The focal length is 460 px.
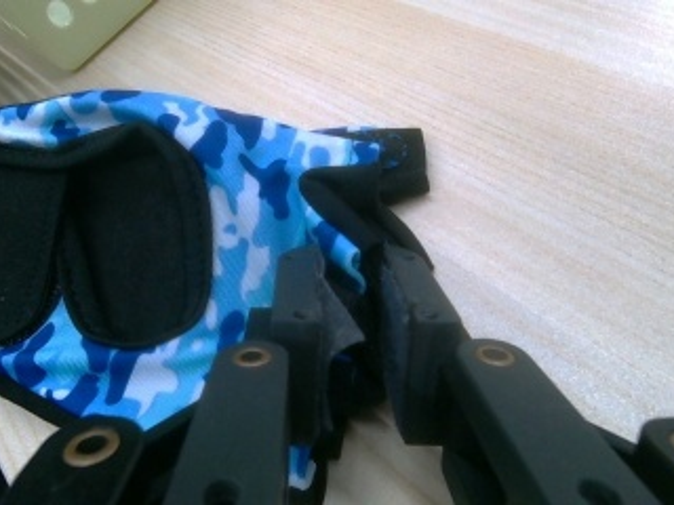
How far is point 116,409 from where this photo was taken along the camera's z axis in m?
0.094

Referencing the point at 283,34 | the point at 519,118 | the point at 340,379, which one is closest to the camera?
the point at 340,379

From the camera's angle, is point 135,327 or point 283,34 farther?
point 283,34

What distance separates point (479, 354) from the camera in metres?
0.068

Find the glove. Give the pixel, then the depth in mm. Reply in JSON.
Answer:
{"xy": [131, 211], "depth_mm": 121}

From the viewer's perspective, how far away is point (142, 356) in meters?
0.107

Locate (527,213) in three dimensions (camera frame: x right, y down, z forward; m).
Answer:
(0.047, -0.010, 0.118)

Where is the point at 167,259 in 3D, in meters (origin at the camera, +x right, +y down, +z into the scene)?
(-0.045, 0.002, 0.118)

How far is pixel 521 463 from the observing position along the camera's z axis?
0.164 feet

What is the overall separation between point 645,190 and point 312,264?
8.5 cm

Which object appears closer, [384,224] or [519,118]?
[384,224]

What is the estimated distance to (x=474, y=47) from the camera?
14.6cm

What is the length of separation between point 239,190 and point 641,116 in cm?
10.5

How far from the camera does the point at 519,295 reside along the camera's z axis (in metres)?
0.109

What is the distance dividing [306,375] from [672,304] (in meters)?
0.082

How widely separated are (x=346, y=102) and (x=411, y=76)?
0.022 m

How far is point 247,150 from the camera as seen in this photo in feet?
0.391

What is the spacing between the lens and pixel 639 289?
104 mm
